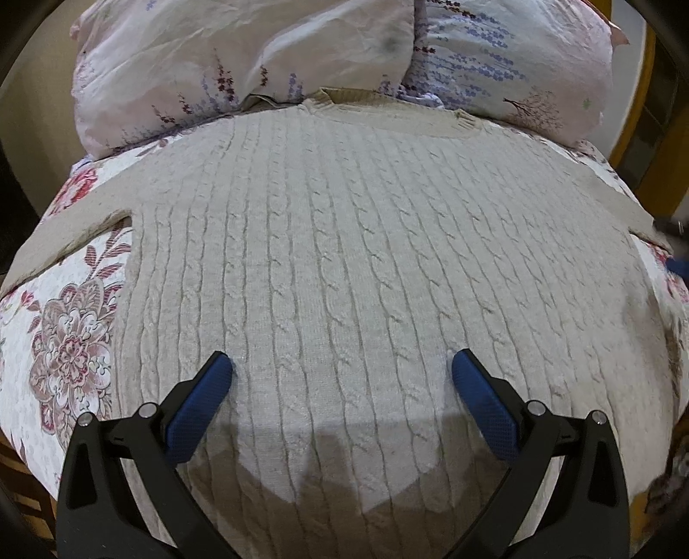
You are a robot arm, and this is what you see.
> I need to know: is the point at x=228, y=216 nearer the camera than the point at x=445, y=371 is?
No
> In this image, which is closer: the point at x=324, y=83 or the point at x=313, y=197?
The point at x=313, y=197
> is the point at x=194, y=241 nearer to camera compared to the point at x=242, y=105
Yes
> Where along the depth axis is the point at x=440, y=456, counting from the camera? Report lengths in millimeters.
85 mm
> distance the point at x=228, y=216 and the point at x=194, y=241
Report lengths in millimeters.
27 mm
